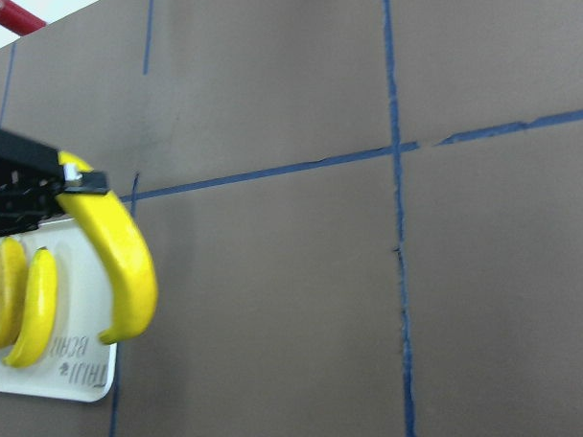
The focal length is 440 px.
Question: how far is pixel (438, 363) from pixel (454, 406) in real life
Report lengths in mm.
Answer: 39 mm

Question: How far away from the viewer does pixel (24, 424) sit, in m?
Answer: 0.684 m

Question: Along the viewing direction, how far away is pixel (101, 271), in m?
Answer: 0.673 m

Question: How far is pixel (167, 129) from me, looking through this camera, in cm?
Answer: 66.9 cm

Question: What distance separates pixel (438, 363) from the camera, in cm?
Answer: 42.7 cm

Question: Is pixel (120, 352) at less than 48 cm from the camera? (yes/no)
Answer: no

